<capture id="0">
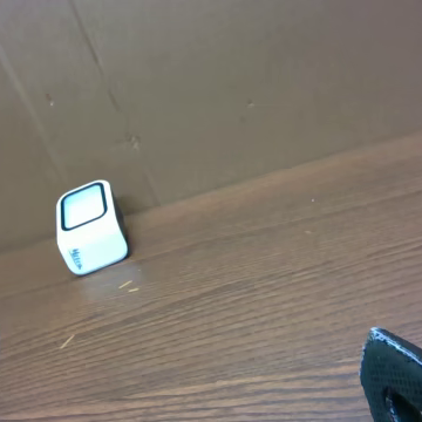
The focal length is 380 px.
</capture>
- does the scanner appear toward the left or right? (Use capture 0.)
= left
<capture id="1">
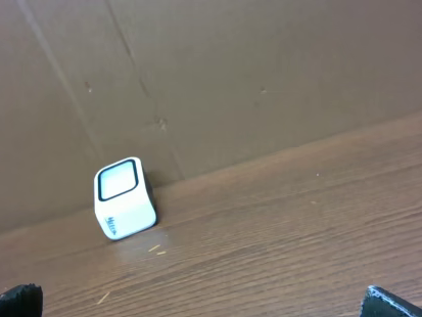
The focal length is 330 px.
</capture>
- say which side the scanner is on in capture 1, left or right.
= left
